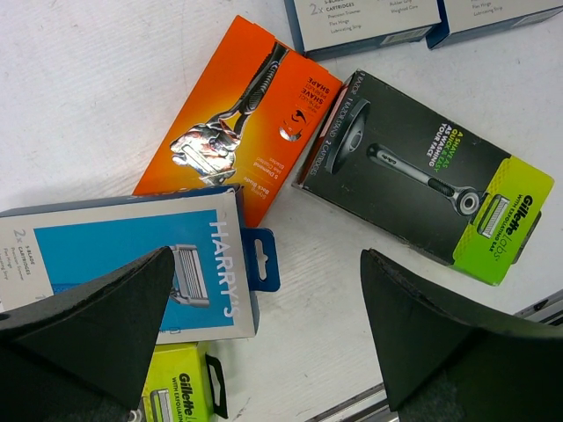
Query: So in this frame, is the gripper off to the left or the right of the top orange pack at pixel (260,98)?
Result: Right.
Query: Which sideways direction, as seen in the image, moves the gripper toward the light blue pack at pixel (54,245)?
Result: Left.
Query: Relative to the photo, should the top orange pack at pixel (260,98) be pushed down or up so it arrives at the light blue pack at pixel (54,245)?
Result: Down.
